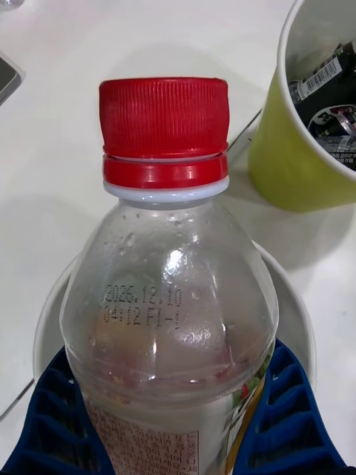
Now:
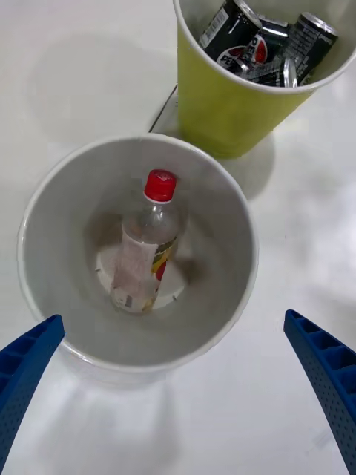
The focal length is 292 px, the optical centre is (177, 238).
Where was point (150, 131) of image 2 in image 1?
hidden
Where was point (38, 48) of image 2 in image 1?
[111, 62]
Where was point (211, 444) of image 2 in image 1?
out of view
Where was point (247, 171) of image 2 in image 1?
[309, 238]
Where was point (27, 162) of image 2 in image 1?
[75, 182]
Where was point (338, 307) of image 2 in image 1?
out of view
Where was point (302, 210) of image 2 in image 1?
out of view
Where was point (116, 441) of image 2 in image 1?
out of view
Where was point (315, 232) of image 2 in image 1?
out of view
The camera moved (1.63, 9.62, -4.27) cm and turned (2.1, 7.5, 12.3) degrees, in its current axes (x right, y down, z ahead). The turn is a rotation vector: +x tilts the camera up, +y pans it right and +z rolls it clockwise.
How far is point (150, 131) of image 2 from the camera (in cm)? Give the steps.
In image 1: hidden, so can't triangulate
Depth ~ 50.1 cm
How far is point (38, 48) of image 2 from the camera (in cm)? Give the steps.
In image 1: (111, 62)
Lens distortion: small
Corrected for the turn = (111, 62) rotated by (-2.1, -7.5, -12.3) degrees = (35, 91)
Parallax in y = 91 - 48 = 43 px
Pixels from centre = 91 - 238 = -147 px
Depth = (focal length * move down - pixels from centre * move ahead) / parallax = (292 * 9.62 - (-147) * (-4.27)) / 43 = (2809.04 - 627.69) / 43 = 2181.35 / 43 = 50.7 cm
